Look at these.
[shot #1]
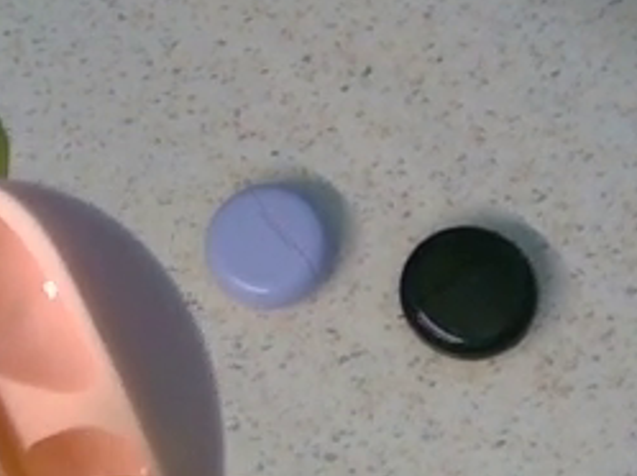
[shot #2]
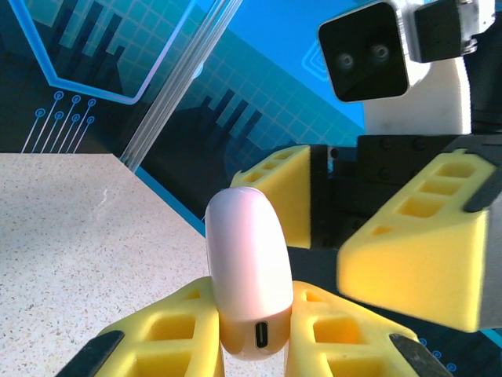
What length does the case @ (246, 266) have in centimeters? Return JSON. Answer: {"answer_cm": 4.3}
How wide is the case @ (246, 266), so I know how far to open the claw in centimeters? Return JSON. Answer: {"answer_cm": 1.9}
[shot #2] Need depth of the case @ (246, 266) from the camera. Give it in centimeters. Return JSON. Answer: {"answer_cm": 7.2}
